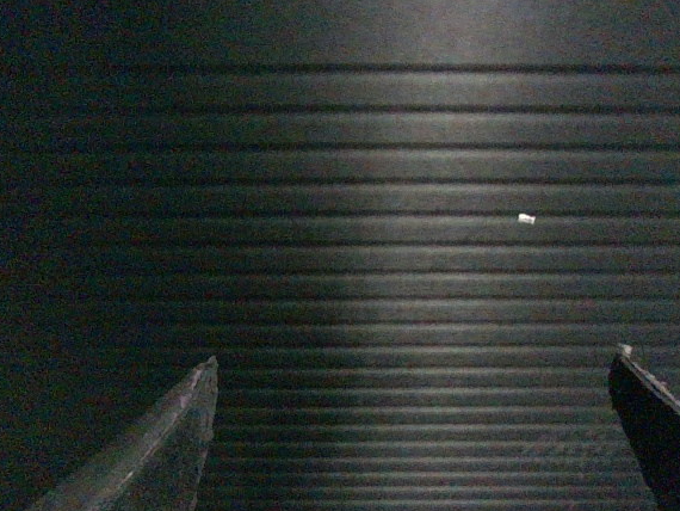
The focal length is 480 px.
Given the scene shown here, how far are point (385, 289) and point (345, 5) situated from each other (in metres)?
0.178

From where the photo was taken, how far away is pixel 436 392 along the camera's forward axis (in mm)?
389

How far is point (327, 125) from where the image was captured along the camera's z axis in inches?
11.30

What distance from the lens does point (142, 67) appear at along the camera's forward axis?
271 mm

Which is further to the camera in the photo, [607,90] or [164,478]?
[607,90]

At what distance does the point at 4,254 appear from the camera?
33.0 centimetres

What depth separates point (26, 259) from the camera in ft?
1.068

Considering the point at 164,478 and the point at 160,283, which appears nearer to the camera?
the point at 164,478

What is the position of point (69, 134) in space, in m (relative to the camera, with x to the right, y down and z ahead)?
(-0.160, -0.072, 0.295)

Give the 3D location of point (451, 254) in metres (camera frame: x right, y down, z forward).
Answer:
(0.076, 0.000, 0.323)

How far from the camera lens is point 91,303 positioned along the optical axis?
1.108 ft

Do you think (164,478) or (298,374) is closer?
(164,478)

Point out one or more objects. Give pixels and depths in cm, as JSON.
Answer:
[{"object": "ribbed panel", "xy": [389, 209], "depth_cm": 31.2}]

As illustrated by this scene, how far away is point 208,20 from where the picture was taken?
0.850 ft

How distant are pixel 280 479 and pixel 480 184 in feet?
1.047

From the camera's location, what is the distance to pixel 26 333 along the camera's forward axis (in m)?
0.352

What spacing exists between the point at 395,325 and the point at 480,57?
0.187 meters

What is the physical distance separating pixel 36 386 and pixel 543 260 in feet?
1.273
